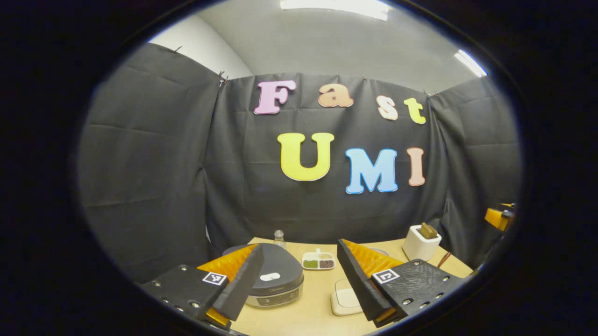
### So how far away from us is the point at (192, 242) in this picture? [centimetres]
70.0 centimetres

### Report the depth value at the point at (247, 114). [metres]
0.948 metres

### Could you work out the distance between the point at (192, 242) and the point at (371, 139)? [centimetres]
146.4 centimetres

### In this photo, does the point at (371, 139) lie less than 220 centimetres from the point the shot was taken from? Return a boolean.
true

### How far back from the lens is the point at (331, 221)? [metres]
0.900 metres

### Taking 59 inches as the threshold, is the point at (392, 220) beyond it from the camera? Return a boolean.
false

